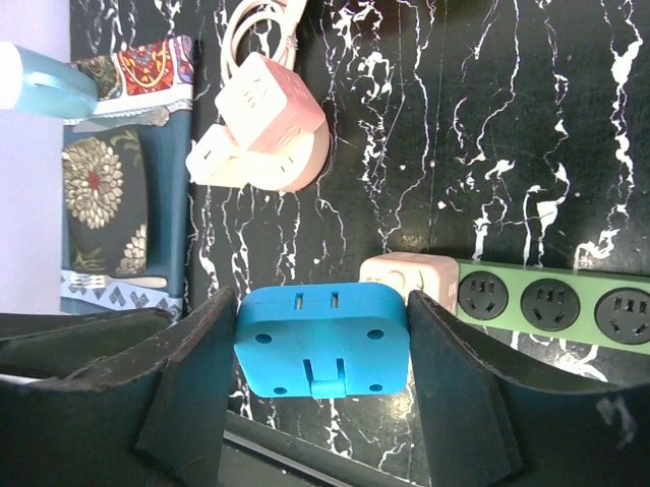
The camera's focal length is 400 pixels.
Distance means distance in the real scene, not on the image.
The Euclidean distance from point 582,44 to point 513,71 measures 46 mm.
The Euclidean distance from point 466,400 to point 319,245 measures 319 mm.
The Euclidean distance from point 326,269 to point 153,161 measures 291 mm.
The distance from the camera to point 438,97 is 334 mm.
From the camera's viewpoint, the farther of point 319,245 and point 582,44 is point 319,245.
The range from the camera to point 466,400 is 86 mm.
The photo places point 326,269 at a depth of 398 mm.
